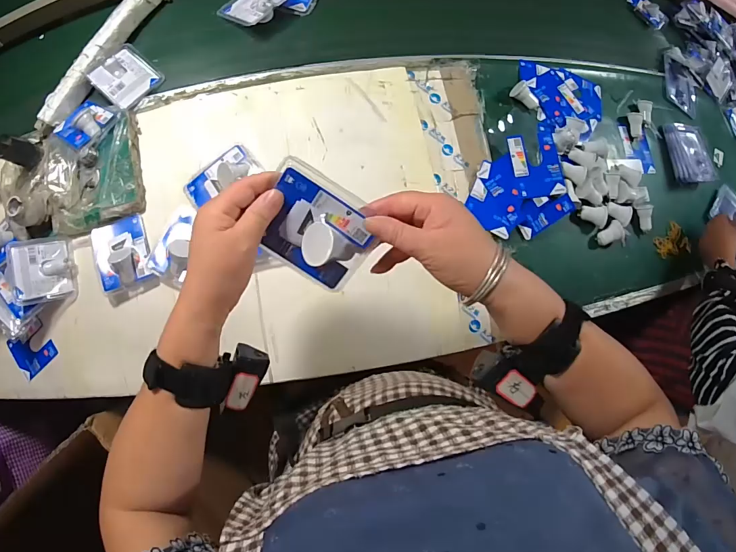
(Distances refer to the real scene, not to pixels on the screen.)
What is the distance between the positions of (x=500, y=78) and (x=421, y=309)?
0.367 meters

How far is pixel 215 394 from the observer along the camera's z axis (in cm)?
31.4

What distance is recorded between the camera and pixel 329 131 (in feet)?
1.716

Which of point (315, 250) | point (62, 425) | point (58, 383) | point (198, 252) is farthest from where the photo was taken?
point (62, 425)

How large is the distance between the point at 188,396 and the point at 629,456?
348 mm

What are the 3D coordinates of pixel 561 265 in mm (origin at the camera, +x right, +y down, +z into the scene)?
(282, -13, 558)

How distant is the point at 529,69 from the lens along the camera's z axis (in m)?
0.566

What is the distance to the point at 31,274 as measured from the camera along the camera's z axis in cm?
41.9

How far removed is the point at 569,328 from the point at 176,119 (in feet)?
1.740

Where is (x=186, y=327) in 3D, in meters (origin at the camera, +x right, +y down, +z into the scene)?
(-0.137, 0.040, 0.293)

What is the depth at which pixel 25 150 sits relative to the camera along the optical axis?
39.0 cm

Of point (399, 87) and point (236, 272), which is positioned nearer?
point (236, 272)

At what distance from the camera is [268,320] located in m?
0.502

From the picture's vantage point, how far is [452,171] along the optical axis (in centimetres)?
54.5

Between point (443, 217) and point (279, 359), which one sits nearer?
point (443, 217)

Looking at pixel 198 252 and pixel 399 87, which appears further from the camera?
pixel 399 87

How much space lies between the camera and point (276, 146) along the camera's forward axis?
514mm

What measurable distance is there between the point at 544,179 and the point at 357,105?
0.277 meters

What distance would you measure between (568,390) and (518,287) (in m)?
0.102

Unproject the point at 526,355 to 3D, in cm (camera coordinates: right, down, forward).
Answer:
(13.0, 6.5, 31.7)

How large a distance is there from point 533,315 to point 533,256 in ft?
0.925

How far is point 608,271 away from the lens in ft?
1.872

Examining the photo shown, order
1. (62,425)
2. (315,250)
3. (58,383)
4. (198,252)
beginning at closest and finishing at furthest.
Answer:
(198,252) → (315,250) → (58,383) → (62,425)
